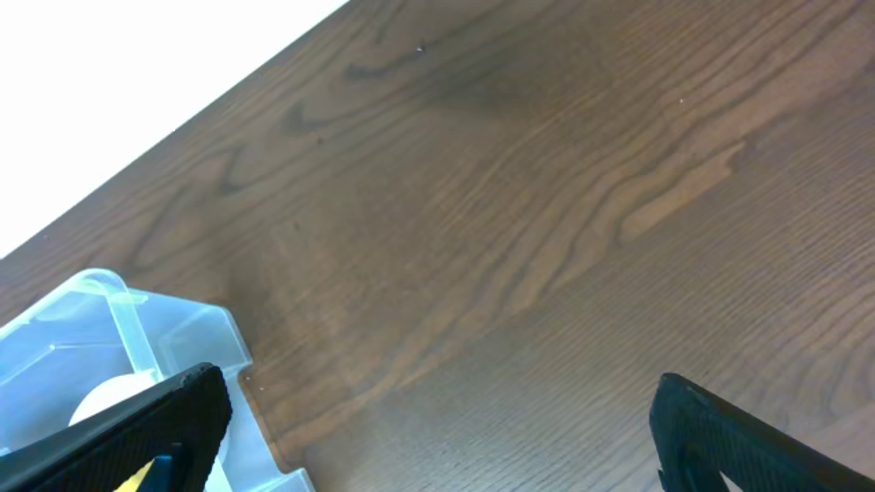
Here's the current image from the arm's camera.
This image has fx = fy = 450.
What is the projected distance from the fingertips to the container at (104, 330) along the approach direction? [cm]
22.5 centimeters from the fingertips.
The gripper needs to line up with the container; what side-to-side move does that take? [cm]
Just about 27.1 centimeters left.
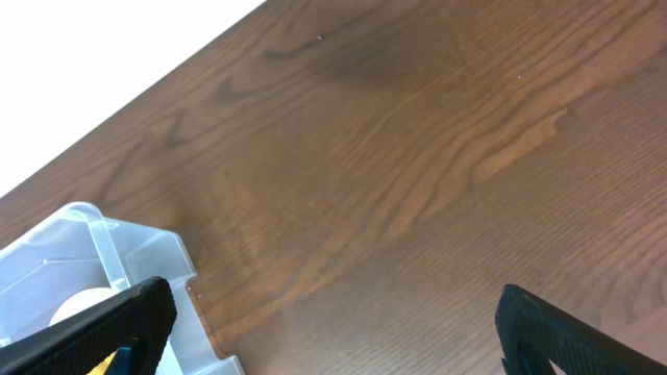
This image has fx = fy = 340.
What is the projected distance from the fingertips to the container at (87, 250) along the approach direction? [cm]
22.9 centimeters from the fingertips.
The gripper needs to line up with the container; what side-to-side move does that take? [cm]
Just about 26.6 centimeters left.
